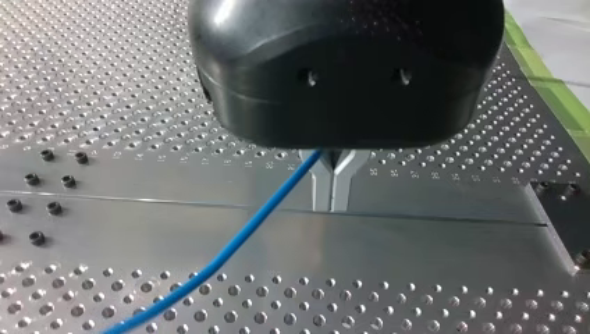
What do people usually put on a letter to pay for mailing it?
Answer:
A postage stamp
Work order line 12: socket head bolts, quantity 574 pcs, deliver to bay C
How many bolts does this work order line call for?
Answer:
574 pcs
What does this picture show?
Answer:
It shows a black rounded device with light-coloured fingers and a blue cable above a metal surface full of small holes.
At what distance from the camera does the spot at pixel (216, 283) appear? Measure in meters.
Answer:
approximately 0.303 metres
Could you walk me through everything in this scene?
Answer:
A glossy black rounded housing hangs over a metal surface covered in rows of small holes, with pale gripper-like fingers showing beneath it. A blue cable runs from near the fingers down toward the lower left. Dark bolts sit in the metal on the left, and a green strip runs along the edge at the upper right.
